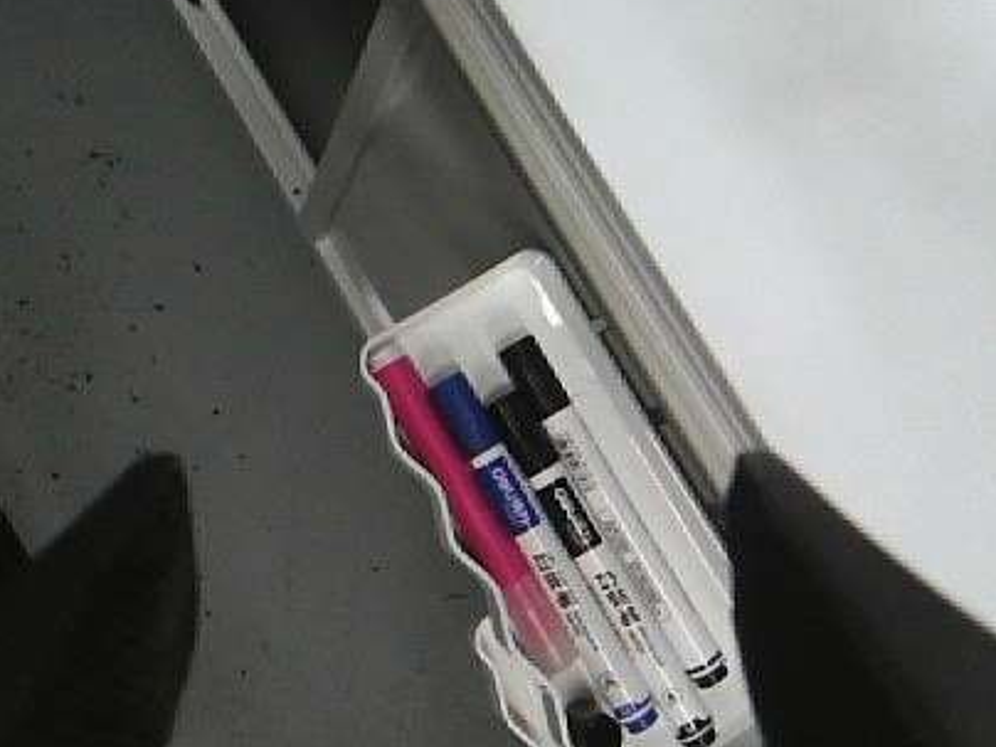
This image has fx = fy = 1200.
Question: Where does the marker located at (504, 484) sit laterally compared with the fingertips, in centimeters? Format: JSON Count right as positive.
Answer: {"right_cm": 1.3}

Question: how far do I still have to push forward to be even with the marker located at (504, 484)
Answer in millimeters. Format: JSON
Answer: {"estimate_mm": 280}

